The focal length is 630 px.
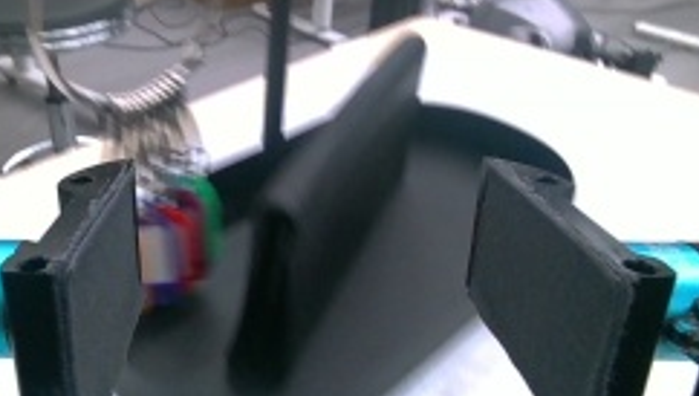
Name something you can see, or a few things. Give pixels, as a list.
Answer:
- black oval tray (449,287)
- black upright block (333,212)

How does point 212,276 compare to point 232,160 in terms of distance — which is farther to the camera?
point 232,160

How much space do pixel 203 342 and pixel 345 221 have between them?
0.086 m

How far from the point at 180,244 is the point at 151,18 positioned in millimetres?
2425

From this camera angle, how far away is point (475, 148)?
0.440 meters

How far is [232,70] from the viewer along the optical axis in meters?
2.120

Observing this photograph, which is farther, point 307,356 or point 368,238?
point 368,238

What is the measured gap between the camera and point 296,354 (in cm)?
27.9

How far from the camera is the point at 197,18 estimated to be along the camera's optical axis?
249.0 centimetres

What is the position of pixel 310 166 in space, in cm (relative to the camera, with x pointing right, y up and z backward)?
(-1.5, 1.2, -23.7)

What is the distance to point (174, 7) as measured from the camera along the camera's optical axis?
8.464ft

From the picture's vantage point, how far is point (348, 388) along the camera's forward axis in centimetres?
23.8

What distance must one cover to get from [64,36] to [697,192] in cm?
88.5

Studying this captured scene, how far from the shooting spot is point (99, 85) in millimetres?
1911

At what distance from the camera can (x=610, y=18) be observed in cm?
274.3

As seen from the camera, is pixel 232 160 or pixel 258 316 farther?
pixel 232 160

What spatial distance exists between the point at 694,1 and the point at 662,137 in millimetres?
2935

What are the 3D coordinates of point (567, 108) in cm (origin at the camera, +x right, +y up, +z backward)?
(17.0, 7.1, -53.0)
